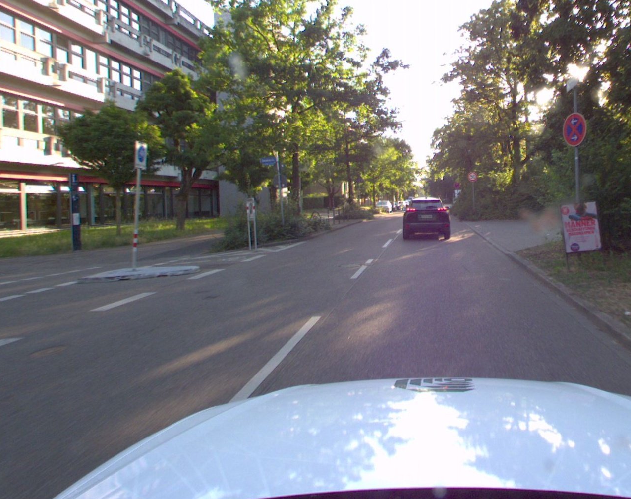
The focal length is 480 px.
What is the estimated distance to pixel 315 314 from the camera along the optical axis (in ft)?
23.0

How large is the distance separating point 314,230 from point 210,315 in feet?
44.5

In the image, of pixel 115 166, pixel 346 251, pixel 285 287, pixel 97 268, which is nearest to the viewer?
pixel 285 287

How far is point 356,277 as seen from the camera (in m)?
9.76

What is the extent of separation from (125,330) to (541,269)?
6.89 metres

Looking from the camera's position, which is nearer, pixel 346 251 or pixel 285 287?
pixel 285 287

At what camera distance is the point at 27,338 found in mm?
7272

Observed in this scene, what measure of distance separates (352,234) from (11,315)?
46.2 ft

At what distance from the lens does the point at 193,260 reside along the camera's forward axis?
1625 cm

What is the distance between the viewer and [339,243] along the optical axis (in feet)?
58.9

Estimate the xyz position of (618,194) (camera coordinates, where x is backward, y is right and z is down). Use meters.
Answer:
(-8.46, 6.04, -1.02)

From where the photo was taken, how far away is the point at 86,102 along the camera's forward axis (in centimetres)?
3300

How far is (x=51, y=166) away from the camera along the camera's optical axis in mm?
29503

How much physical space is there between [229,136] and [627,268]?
17909mm

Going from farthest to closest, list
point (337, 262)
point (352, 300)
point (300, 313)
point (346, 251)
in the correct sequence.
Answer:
1. point (346, 251)
2. point (337, 262)
3. point (352, 300)
4. point (300, 313)

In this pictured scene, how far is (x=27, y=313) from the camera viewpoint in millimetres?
9017

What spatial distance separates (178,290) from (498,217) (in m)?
21.6

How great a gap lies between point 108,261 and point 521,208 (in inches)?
784

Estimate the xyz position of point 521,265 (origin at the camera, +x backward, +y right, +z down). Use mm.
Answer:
(-9926, 4533, 388)

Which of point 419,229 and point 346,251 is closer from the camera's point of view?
point 346,251

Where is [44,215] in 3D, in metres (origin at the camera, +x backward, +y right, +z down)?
(-38.57, -17.96, -2.61)

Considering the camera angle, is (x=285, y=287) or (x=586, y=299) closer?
(x=586, y=299)

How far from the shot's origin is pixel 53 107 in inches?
1214
